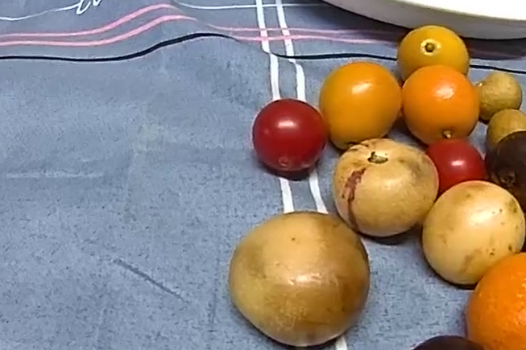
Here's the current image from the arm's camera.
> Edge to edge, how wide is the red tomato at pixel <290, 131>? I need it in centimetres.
3.1
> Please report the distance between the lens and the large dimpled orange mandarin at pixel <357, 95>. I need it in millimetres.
206
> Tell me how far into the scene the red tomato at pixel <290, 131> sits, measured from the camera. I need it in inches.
7.8
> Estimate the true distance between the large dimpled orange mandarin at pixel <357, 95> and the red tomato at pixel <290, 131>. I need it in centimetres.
3.5
